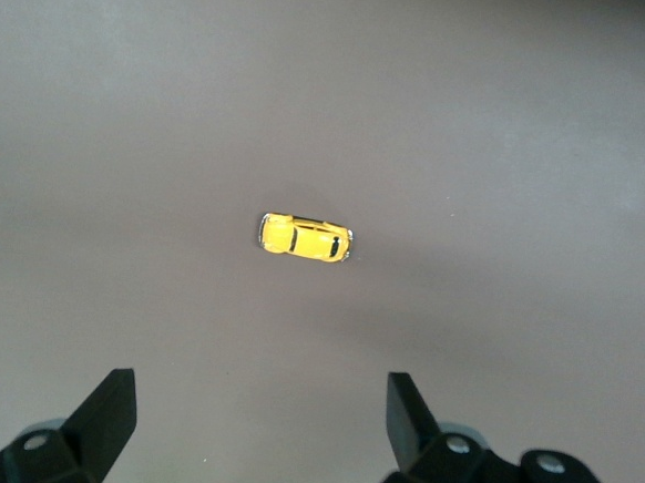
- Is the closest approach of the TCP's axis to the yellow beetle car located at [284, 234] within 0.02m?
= Yes
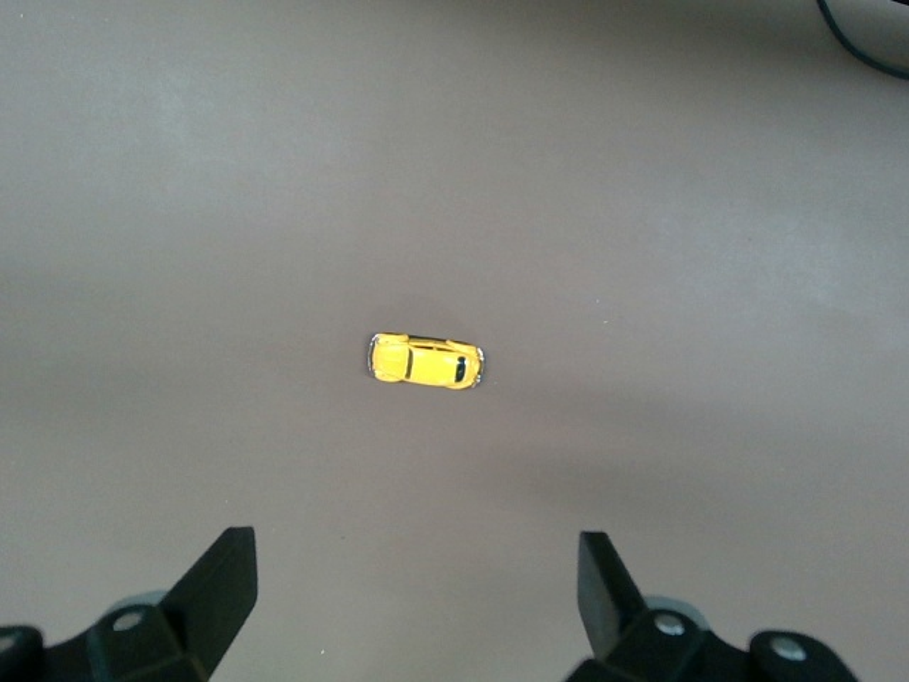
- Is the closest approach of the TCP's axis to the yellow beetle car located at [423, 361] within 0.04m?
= Yes
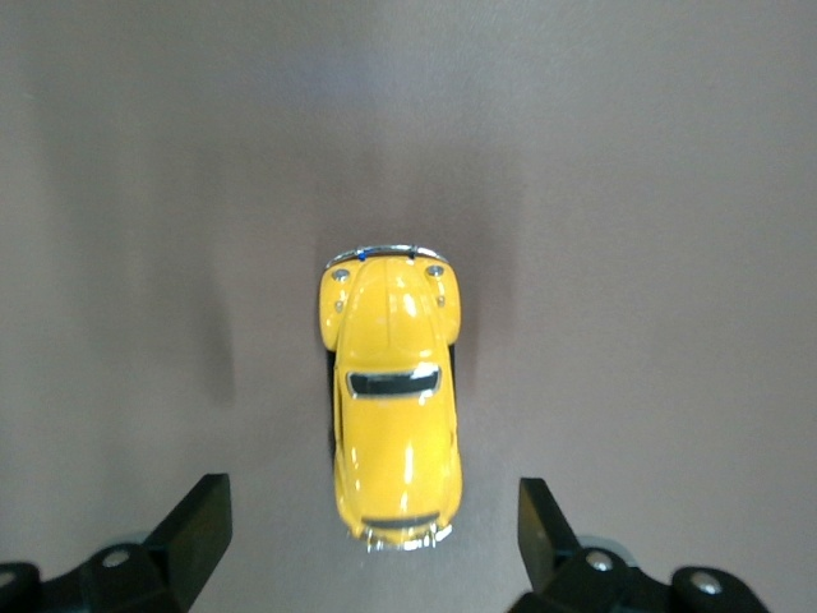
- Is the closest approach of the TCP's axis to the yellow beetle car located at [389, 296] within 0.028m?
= No
